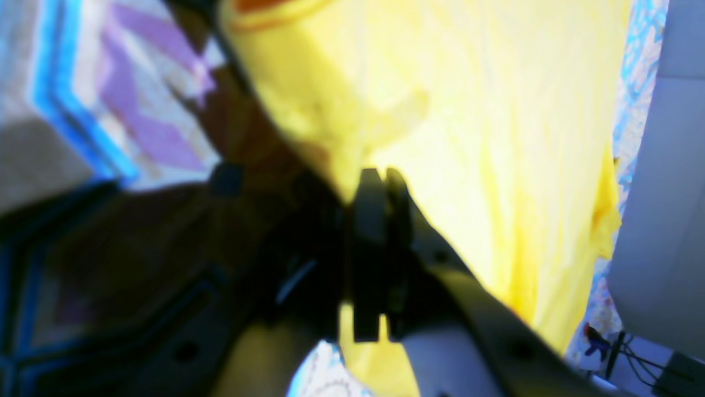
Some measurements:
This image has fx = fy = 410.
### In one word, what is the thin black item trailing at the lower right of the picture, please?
Cable

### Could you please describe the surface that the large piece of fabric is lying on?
It is lying on a surface with a colorful pattern that includes white and blue.

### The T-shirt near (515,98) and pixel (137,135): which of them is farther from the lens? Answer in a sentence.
The T-shirt near (515,98) is further away.

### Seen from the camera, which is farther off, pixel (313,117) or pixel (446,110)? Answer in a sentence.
The more distant is pixel (446,110).

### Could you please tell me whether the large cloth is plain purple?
No, it is yellow.

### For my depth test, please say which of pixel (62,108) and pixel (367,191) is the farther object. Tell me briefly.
pixel (367,191)

